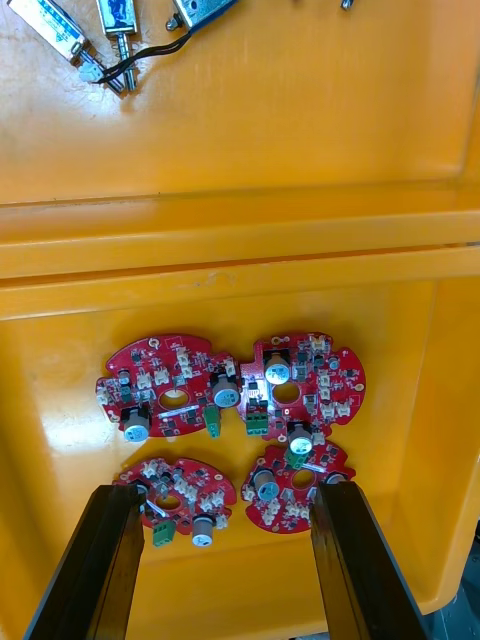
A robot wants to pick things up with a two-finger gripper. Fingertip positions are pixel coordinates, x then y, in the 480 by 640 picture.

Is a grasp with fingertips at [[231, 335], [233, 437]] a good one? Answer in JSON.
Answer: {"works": true}

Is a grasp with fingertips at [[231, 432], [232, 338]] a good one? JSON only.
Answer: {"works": true}

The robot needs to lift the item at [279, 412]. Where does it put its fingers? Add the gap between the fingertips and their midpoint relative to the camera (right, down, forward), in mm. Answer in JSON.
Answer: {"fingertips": [[229, 438], [240, 333]], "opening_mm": 85, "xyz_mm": [3, 54, 266]}

